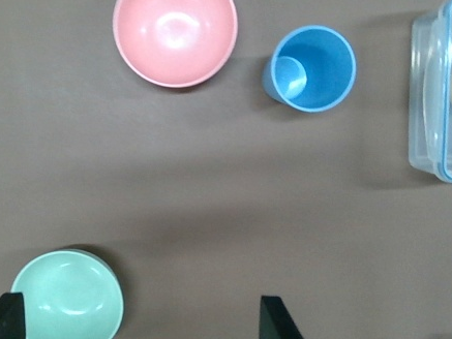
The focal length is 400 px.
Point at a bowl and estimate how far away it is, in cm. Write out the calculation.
Pixel: (175, 23)
Opposite edges: (113, 24), (237, 24)
Span in pixels = 237 - 113 = 124 px
True span ≈ 13.8 cm
Distance = focal length × true span / span in pixels = 400 × 13.8 / 124 = 44.5 cm
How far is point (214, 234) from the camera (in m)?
0.52
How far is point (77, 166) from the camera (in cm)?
51.3
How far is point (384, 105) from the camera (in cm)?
50.6
